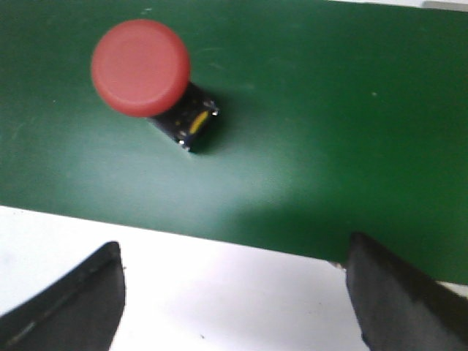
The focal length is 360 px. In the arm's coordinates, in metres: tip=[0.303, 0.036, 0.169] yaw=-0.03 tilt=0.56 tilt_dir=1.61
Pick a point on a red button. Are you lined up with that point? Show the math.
Red button: at (140, 63)
Going straight down, the gripper lands at: (248, 251)
Error right in the image ≈ -0.034 m
Error up in the image ≈ 0.070 m
Image right, in the arm's axes = (cos(yaw), sin(yaw)) = (cos(-0.03), sin(-0.03)) = (1.000, -0.030)
Image up, in the arm's axes = (-sin(yaw), cos(yaw)) = (0.030, 1.000)
Move = error right × image right + error up × image up = -0.034 × (1.000, -0.030) + 0.070 × (0.030, 1.000) = (-0.032, 0.071) m
Goal = tip + move = (0.303, 0.036) + (-0.032, 0.071) = (0.271, 0.107) m
Distance to move = √((-0.032)² + 0.071²) = 0.078 m
Lined up (within 0.02 m)? 0.078 ≥ 0.02, so no
